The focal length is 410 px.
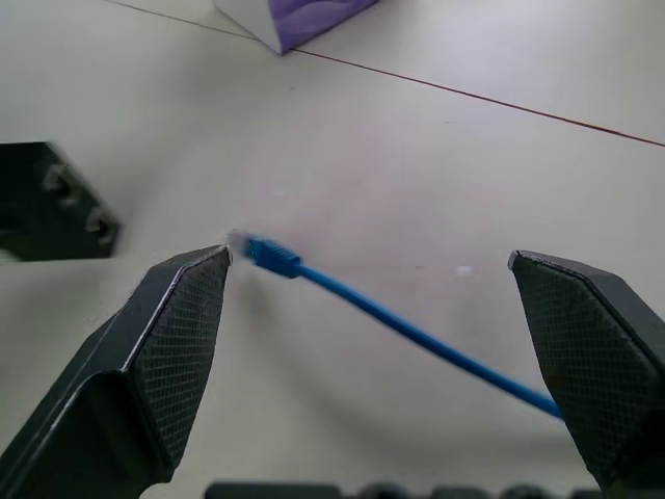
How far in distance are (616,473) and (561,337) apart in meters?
0.023

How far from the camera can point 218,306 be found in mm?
97

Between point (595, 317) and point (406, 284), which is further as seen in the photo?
point (406, 284)

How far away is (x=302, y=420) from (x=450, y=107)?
0.488 ft

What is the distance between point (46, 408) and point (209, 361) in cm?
3.7

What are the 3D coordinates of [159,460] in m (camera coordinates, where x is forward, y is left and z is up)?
(0.064, 0.026, -0.033)

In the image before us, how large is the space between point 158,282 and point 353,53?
0.197m

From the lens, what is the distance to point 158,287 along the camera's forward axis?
2.78 inches

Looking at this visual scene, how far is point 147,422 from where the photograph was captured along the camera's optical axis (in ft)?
0.202

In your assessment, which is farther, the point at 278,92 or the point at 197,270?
the point at 278,92

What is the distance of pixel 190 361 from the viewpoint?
75 mm

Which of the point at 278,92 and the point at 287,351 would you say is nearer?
the point at 287,351

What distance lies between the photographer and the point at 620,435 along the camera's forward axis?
64 millimetres

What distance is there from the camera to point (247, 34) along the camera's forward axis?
254mm

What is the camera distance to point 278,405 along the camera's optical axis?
0.117 m

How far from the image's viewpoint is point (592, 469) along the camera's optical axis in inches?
2.80

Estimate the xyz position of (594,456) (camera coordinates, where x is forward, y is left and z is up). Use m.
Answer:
(0.070, -0.046, -0.036)
